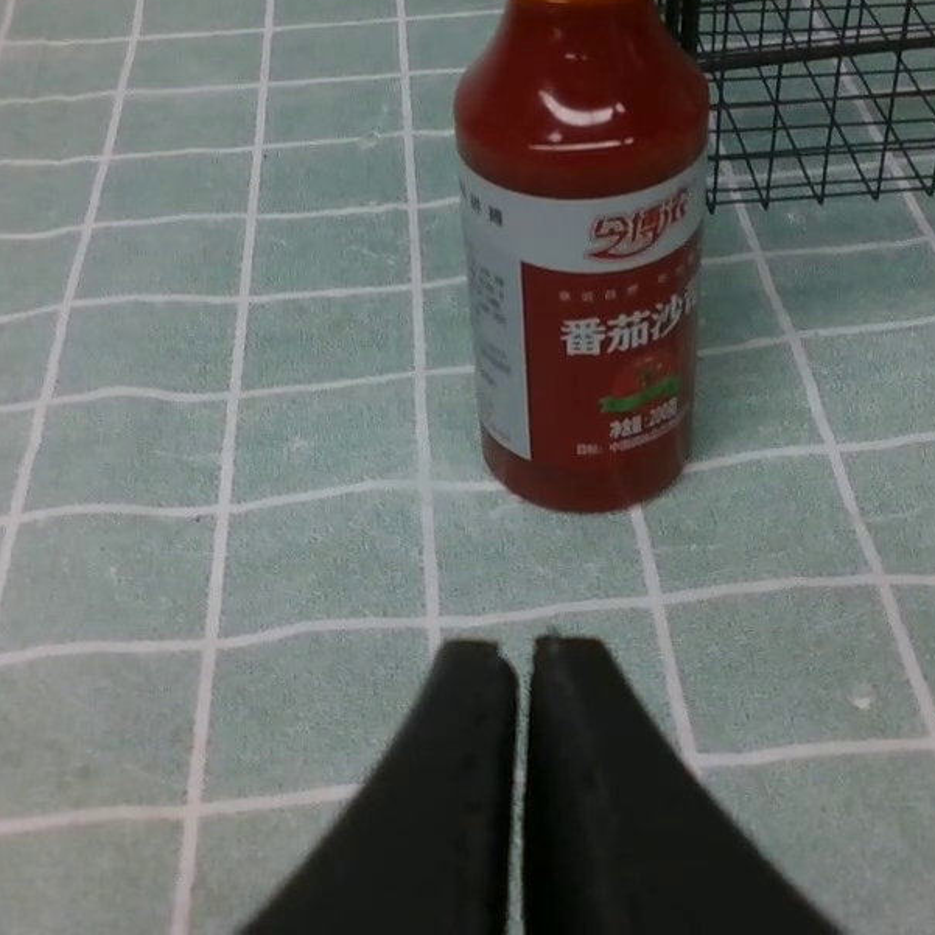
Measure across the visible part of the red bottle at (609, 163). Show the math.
Actual span: about 4.6 cm
Edges: (462, 163), (703, 163)
Apparent span = 703 - 462 = 241 px
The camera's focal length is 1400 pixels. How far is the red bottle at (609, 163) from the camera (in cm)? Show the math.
Distance from the camera = focal length * actual span / apparent span = 1400 * 4.6 / 241 = 26.7 cm
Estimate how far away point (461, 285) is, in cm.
38.3
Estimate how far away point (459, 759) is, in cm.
9.2
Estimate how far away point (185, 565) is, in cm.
31.1
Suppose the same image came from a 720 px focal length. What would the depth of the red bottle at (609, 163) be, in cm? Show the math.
Distance from the camera = focal length * actual span / apparent span = 720 * 4.6 / 241 = 13.7 cm
